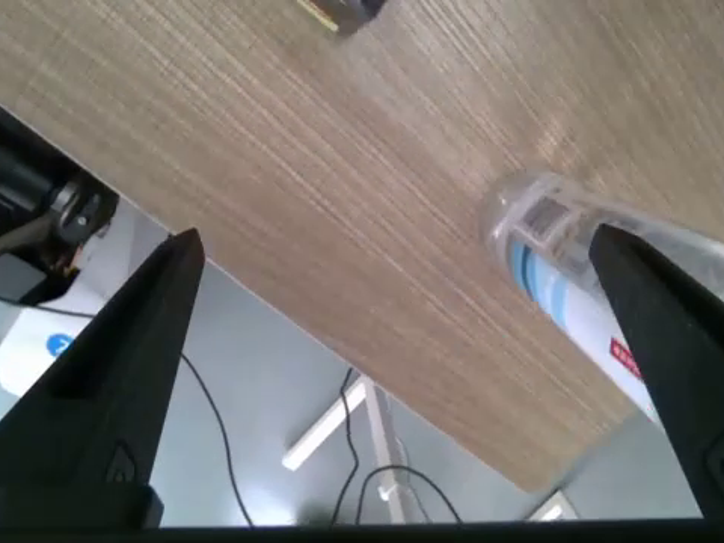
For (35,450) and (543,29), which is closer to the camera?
(35,450)

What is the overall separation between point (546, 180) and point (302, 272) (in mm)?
133

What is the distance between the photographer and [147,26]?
21.9 centimetres

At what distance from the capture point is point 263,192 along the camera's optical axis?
253 mm

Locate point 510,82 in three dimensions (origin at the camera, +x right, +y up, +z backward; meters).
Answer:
(0.074, 0.095, -0.248)

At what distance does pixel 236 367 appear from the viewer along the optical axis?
1098mm

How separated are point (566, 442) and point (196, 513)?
1178mm

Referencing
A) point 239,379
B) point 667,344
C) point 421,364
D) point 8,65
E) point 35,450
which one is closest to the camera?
point 35,450

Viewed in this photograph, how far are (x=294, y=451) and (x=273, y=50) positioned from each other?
109.0 centimetres

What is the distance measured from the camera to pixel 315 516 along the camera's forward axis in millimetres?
1295

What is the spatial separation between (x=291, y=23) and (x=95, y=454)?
209 millimetres

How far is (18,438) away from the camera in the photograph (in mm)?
68

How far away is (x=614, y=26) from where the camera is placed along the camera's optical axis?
245mm

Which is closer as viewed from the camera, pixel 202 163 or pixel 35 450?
pixel 35 450

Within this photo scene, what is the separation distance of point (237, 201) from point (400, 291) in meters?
0.102

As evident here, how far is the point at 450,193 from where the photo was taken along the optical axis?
26.5cm

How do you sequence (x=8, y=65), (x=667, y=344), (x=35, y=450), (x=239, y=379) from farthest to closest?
1. (x=239, y=379)
2. (x=8, y=65)
3. (x=667, y=344)
4. (x=35, y=450)

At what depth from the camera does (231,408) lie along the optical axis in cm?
113.7

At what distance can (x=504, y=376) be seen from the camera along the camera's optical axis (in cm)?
31.3

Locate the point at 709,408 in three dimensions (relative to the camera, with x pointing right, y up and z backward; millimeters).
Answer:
(60, -24, -86)

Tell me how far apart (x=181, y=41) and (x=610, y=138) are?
22.1 centimetres

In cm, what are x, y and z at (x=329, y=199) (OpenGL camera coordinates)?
(-1.7, 3.7, -25.8)
